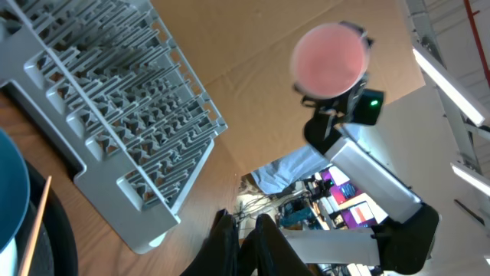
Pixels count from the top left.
Are both of these false from the camera's view: 'the wooden chopstick at [34, 232] is left of the gripper' and 'the gripper is right of the wooden chopstick at [34, 232]'?
No
To make more packing room between the gripper and the wooden chopstick at [34, 232], which direction should the wooden chopstick at [34, 232] be pushed, as seen from the camera, right or left?
Left
Once the photo is flipped left to right, which side of the frame holds the light blue bowl at [14, 175], left or right?
Right
